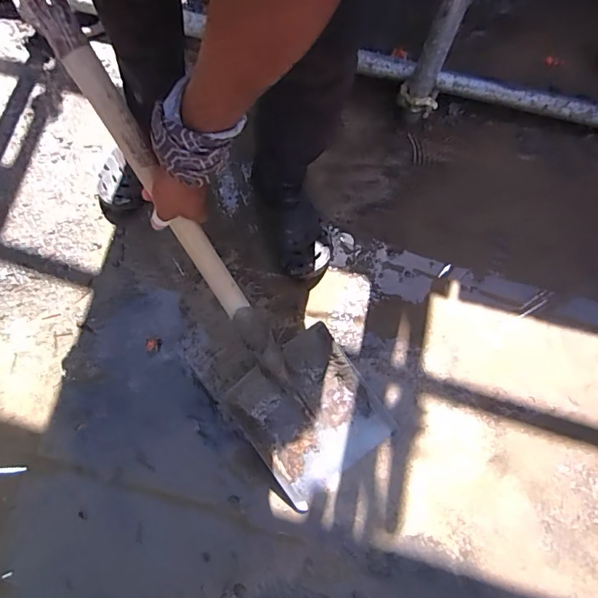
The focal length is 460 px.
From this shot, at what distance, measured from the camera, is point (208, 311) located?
0.96m

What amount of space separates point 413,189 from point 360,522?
719 millimetres

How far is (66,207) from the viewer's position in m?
1.04

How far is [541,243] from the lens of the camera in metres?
1.07

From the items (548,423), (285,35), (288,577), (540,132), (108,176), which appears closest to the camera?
(285,35)

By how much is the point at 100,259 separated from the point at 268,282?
37.2 cm

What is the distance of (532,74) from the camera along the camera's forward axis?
1.23 metres

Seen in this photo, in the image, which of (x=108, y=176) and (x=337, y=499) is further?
(x=108, y=176)

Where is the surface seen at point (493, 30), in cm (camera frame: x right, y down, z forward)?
(48.3, -66.6, 125.1)

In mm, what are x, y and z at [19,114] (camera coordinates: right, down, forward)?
(-679, -443, 1121)

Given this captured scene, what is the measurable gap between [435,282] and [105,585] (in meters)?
0.86

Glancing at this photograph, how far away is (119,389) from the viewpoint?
896mm

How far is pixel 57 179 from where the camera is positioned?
41.99 inches

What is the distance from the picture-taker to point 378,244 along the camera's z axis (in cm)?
101.9

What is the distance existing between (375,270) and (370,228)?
9.8cm

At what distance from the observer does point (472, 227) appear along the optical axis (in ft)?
3.47

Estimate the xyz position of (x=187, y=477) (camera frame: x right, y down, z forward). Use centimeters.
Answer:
(-21.2, 34.1, 84.3)

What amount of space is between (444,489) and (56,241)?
3.146 feet

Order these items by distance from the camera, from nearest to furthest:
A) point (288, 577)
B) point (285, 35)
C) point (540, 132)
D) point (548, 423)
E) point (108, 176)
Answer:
point (285, 35) → point (288, 577) → point (548, 423) → point (108, 176) → point (540, 132)

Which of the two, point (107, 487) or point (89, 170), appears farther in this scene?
point (89, 170)

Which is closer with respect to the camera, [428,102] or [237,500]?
[237,500]

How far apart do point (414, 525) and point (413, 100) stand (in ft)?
2.87

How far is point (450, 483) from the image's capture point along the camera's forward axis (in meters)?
0.87
